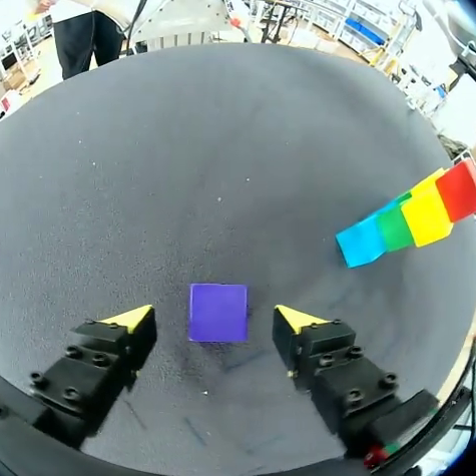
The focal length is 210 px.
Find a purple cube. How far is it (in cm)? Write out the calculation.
Location: (217, 311)
Endpoints: (188, 312), (247, 312)
Apparent size = 247 - 188 = 59 px
Physical size ~ 2.9 cm
Depth = focal length * physical size / apparent size = 210 * 2.9 / 59 = 10.3 cm
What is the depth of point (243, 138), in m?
0.168
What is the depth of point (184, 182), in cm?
14.9
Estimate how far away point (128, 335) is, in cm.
7.8
